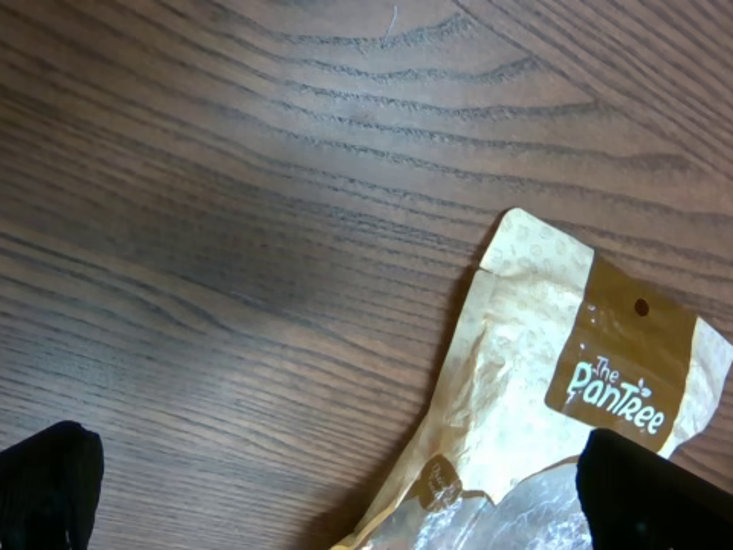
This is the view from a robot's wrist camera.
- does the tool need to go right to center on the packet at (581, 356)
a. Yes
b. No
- a
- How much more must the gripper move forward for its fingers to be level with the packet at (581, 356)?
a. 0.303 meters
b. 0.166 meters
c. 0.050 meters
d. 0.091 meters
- d
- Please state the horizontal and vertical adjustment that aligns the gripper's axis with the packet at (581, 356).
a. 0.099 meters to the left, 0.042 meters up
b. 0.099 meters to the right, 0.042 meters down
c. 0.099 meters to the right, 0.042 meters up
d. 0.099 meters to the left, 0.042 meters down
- b
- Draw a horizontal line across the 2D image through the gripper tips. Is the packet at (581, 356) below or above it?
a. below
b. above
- b
